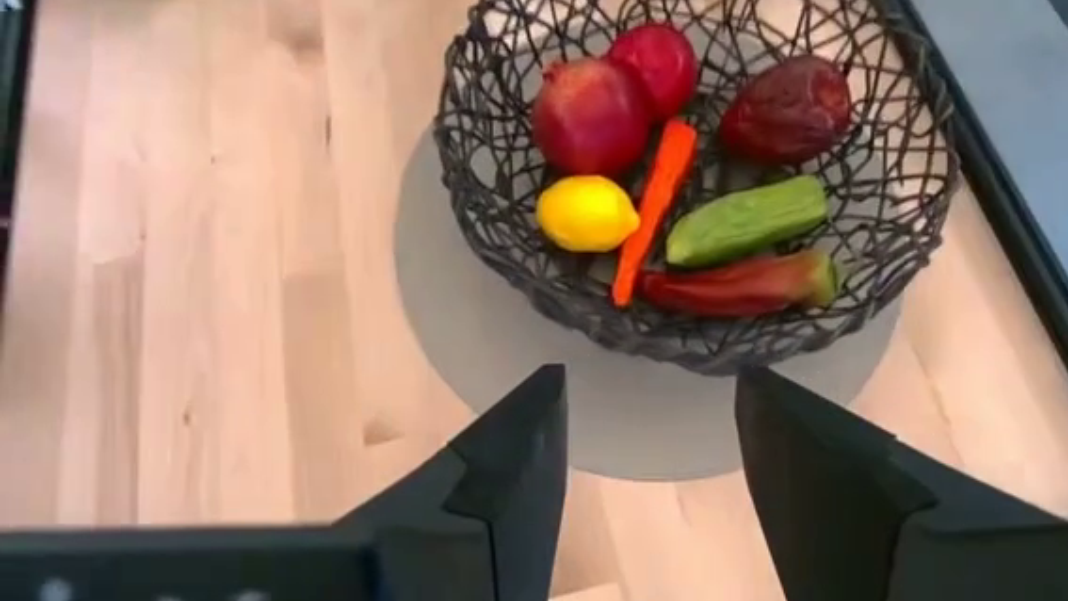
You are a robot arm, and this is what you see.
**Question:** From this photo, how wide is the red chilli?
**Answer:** Looks like 3.3 cm.

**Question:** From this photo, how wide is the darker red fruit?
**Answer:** Looks like 8.9 cm.

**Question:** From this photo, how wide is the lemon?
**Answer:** Looks like 6.8 cm.

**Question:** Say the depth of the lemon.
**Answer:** It's roughly 39.4 cm from the lens.

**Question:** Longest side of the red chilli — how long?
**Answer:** 11.6 cm or so.

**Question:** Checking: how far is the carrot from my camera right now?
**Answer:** It's 41.9 cm away.

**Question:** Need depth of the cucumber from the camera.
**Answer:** Approximately 40.4 cm.

